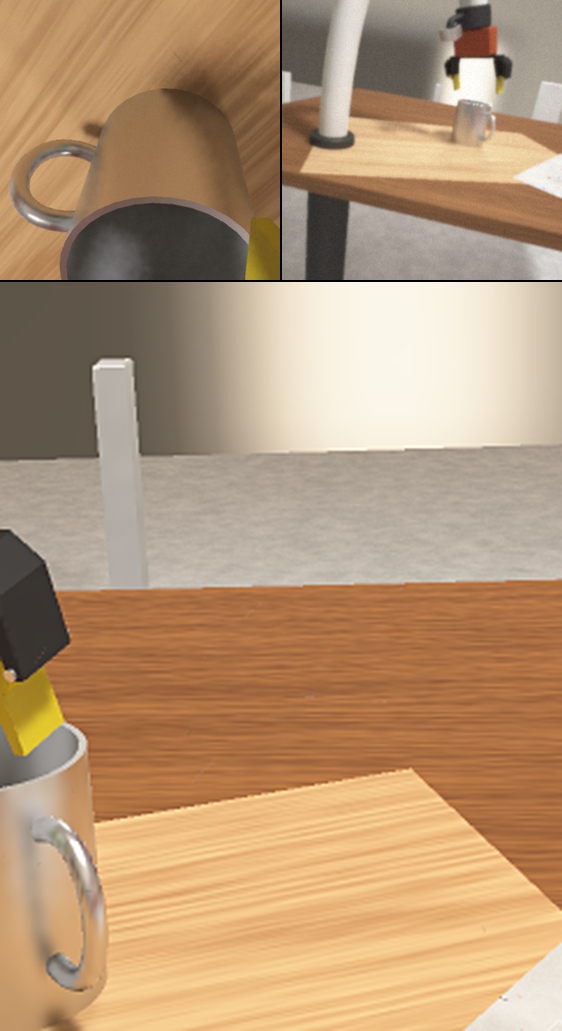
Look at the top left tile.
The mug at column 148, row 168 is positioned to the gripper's right.
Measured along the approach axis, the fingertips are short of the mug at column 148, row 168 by 47 millimetres.
